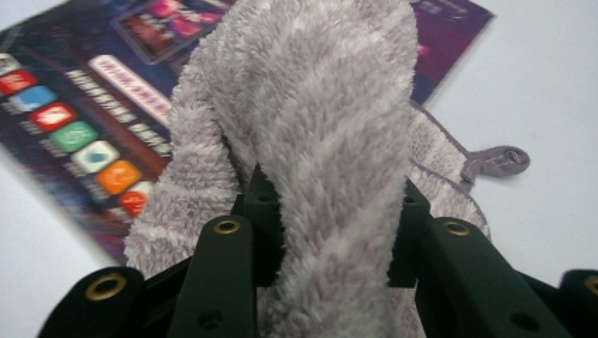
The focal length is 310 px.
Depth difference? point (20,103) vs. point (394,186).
Point (20,103) sits 0.074 m further back.
